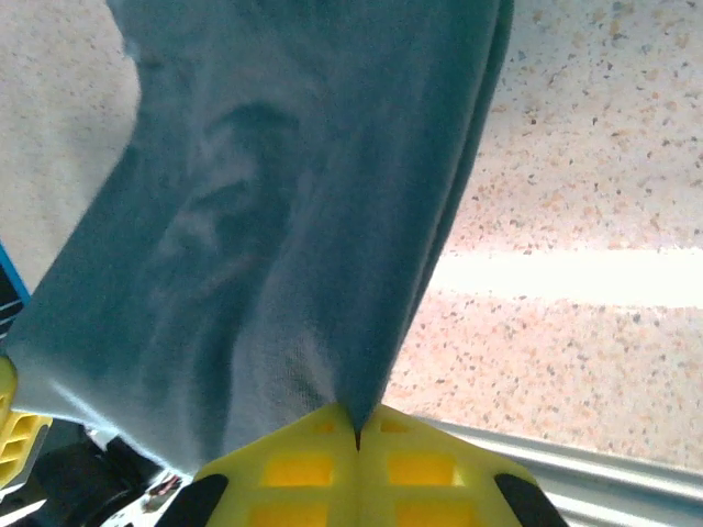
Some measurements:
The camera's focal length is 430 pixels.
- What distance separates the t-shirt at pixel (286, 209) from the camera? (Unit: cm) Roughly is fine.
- 22 centimetres
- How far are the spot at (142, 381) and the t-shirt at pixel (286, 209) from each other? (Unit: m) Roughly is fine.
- 0.11 metres
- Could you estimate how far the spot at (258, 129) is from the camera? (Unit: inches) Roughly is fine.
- 9 inches
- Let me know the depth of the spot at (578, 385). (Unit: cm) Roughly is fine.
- 21 centimetres
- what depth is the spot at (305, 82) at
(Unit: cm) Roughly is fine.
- 21 centimetres
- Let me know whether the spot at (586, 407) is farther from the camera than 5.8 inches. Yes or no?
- yes
